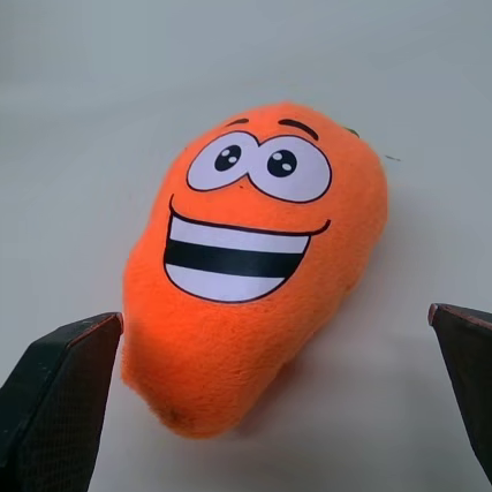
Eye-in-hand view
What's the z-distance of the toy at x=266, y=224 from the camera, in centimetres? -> approx. 10.7 centimetres
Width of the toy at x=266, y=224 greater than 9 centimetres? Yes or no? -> no
